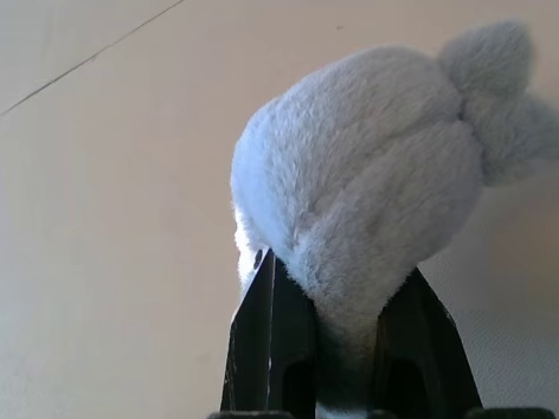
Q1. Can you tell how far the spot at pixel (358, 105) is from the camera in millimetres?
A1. 98 mm

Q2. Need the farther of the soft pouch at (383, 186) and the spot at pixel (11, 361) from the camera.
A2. the spot at pixel (11, 361)

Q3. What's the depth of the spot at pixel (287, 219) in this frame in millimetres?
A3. 100 mm

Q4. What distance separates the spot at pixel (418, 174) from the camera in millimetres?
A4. 93 mm

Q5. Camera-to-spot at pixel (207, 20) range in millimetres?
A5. 287 mm

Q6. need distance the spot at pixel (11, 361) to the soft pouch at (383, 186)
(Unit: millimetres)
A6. 225 mm

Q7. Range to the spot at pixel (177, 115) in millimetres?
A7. 256 mm

